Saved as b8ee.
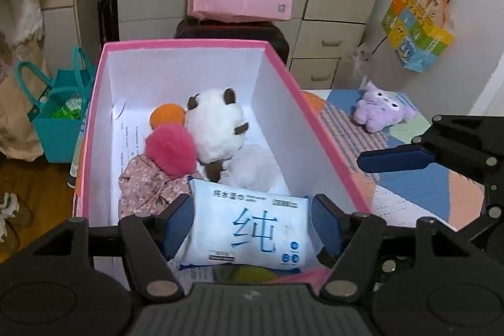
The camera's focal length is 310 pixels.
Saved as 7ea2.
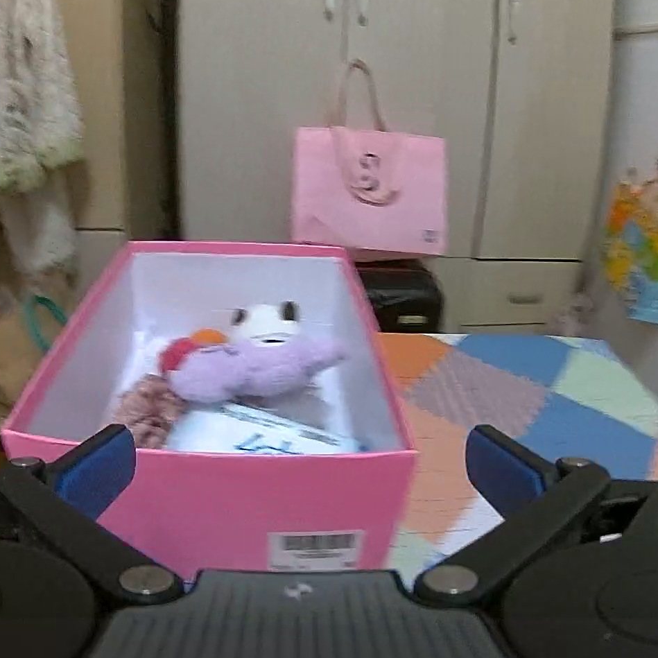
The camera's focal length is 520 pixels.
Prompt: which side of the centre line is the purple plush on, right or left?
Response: Left.

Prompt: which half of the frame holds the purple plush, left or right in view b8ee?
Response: Right.

